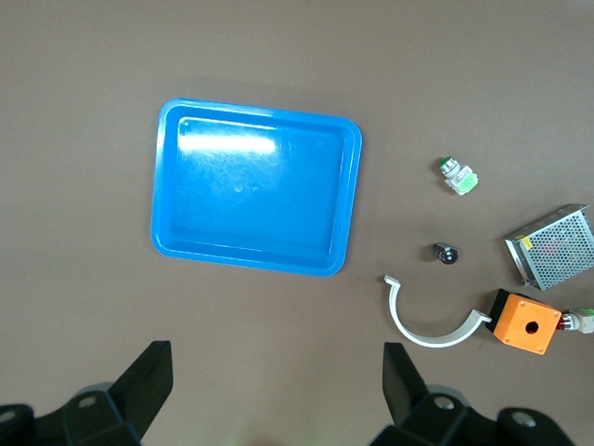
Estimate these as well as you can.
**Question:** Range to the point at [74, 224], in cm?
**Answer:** 63.7 cm

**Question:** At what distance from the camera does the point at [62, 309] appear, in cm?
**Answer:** 66.2 cm

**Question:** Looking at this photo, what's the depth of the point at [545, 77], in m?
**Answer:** 0.580 m

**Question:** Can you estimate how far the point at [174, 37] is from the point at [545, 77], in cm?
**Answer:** 60.9 cm

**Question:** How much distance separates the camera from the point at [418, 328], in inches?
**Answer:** 25.6 in

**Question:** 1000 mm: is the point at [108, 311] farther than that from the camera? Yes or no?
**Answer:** no

